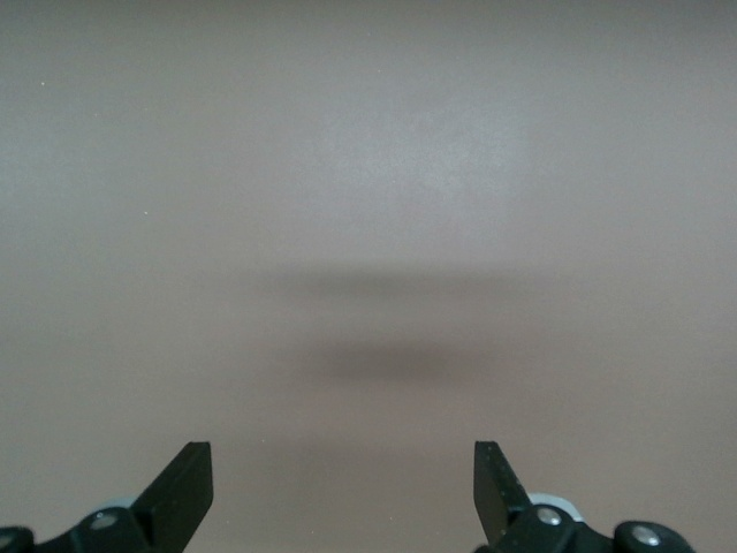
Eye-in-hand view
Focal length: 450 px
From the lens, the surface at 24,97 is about 0.471 meters away.
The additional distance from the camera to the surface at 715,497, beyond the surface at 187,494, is 0.338 meters.
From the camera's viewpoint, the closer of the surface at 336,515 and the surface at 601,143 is the surface at 601,143.
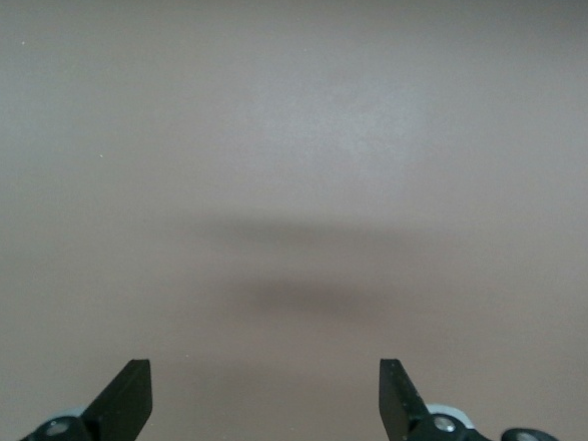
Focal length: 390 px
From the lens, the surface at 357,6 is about 0.441 meters away.
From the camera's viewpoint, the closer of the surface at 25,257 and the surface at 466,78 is the surface at 466,78.
